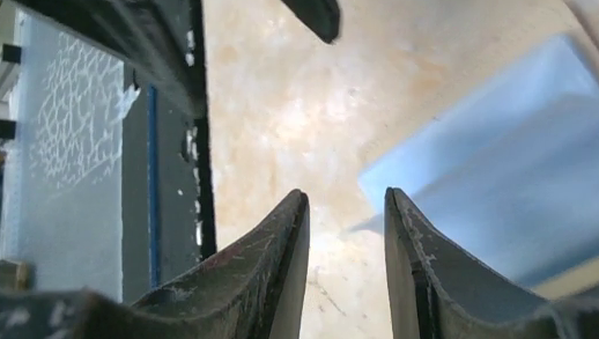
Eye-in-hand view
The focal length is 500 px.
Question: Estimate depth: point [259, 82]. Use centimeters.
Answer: 29.8 centimeters

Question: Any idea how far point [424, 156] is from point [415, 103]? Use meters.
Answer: 0.031 meters

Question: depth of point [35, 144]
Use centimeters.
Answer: 68.0 centimeters

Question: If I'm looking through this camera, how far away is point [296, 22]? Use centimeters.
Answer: 27.3 centimeters

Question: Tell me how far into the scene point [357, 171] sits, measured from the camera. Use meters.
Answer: 0.229 meters

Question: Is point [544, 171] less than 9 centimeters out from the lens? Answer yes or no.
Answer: no

